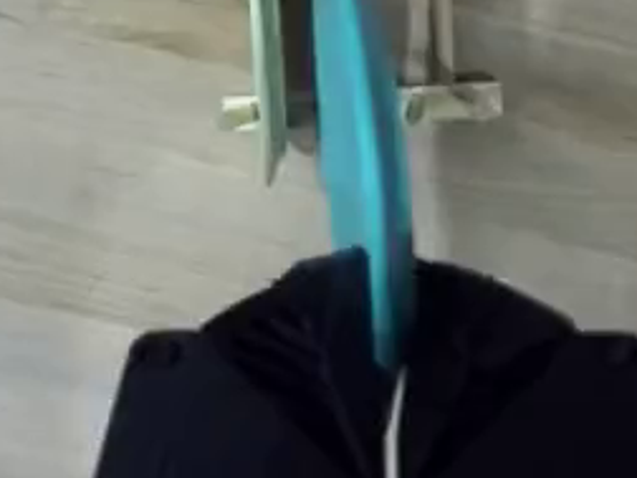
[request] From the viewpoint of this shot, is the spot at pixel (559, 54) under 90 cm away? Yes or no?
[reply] yes
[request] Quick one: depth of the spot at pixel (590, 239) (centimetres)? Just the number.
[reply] 43.3
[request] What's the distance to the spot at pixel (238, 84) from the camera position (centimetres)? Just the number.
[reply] 43.4
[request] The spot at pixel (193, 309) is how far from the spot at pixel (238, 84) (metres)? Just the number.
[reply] 0.113
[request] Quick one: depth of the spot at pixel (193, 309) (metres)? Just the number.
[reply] 0.462
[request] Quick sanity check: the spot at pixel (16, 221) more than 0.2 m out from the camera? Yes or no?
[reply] yes
